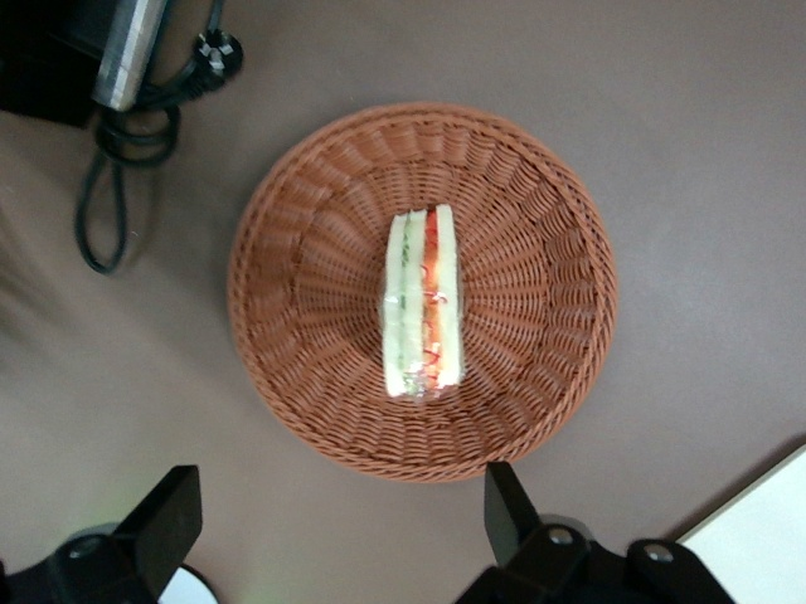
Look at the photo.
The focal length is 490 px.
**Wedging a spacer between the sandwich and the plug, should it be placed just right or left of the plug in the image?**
right

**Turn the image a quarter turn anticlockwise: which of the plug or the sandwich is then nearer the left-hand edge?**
the plug

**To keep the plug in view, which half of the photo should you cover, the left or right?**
right

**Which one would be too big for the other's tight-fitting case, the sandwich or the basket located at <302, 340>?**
the basket

